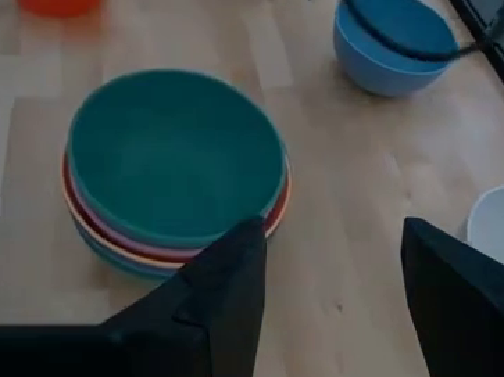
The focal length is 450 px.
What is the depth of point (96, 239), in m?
0.290
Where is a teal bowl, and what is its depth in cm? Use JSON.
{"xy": [174, 154], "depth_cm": 37.4}
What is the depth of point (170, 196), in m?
0.361
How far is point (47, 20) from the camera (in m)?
0.522
